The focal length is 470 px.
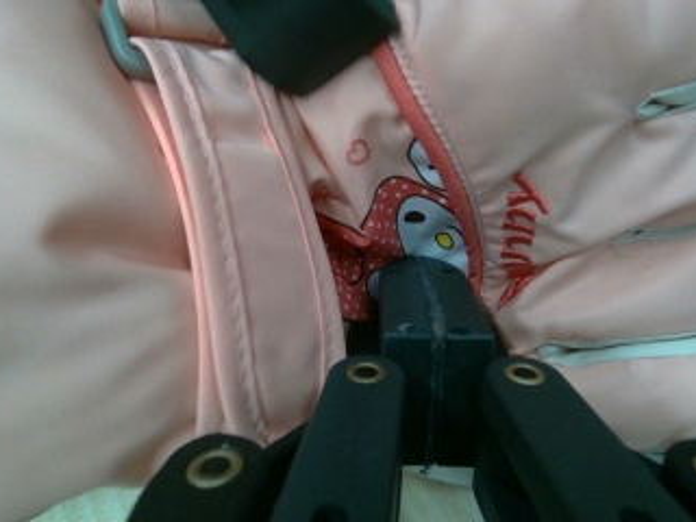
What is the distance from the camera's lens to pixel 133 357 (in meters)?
0.090

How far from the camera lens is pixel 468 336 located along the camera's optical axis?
75mm

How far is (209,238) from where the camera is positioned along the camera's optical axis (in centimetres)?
8.4

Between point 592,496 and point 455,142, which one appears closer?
point 592,496

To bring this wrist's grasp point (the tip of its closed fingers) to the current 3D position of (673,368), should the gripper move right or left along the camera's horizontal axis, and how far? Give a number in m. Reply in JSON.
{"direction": "right", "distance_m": 0.059}

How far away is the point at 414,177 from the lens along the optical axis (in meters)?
0.100

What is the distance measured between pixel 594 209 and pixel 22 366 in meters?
0.118

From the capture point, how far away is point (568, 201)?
101 mm

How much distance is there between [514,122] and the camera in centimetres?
9.0

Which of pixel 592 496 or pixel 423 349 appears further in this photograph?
pixel 423 349

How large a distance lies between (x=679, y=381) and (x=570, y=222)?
0.042 metres

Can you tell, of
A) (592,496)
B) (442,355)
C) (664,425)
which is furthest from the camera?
(664,425)

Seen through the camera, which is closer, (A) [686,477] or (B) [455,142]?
(A) [686,477]

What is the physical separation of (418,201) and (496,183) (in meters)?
0.017

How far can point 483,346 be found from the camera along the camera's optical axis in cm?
7.5

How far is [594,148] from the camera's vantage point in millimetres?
94

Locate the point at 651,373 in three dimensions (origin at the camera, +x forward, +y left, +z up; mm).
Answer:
(103, -68, -25)

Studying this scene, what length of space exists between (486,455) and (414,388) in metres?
0.015

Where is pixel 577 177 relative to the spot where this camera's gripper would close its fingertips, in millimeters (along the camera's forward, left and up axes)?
(-14, -35, 24)

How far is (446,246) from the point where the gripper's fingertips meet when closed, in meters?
0.014

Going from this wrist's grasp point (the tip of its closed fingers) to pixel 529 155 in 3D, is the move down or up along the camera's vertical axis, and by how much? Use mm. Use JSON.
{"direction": "up", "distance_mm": 28}

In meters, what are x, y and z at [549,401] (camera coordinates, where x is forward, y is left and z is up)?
(0.063, -0.027, -0.019)

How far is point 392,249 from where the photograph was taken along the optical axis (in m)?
0.112

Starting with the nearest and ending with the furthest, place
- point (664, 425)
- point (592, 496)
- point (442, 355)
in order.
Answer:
point (592, 496) < point (442, 355) < point (664, 425)

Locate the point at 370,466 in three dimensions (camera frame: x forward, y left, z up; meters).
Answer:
(0.053, -0.003, -0.023)

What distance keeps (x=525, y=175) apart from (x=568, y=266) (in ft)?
0.092

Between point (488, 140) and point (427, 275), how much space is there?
0.098 ft
